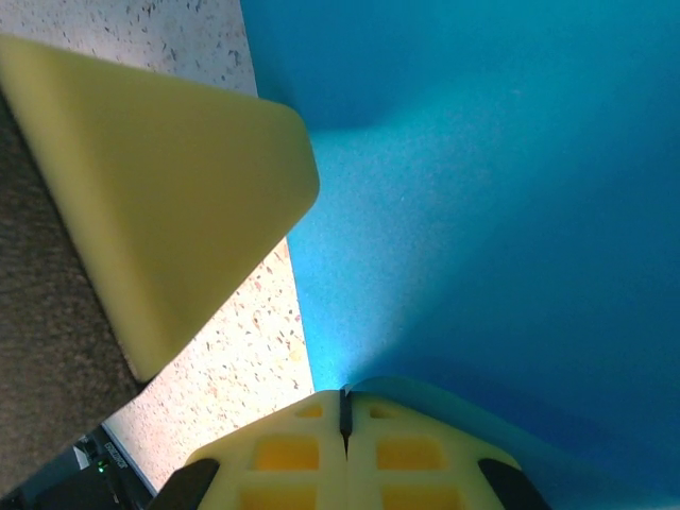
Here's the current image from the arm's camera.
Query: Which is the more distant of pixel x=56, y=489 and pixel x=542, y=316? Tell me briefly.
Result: Looks like pixel x=56, y=489.
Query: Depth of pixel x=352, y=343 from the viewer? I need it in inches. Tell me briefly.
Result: Estimated at 4.2 in.
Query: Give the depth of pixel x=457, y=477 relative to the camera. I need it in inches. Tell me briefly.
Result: Approximately 2.2 in.
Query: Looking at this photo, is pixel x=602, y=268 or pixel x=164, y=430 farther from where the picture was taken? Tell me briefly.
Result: Pixel x=164, y=430, I'd say.
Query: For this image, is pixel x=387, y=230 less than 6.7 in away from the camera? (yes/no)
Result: Yes
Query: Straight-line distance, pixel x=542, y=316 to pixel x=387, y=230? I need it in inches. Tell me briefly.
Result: Best guess: 1.4 in.
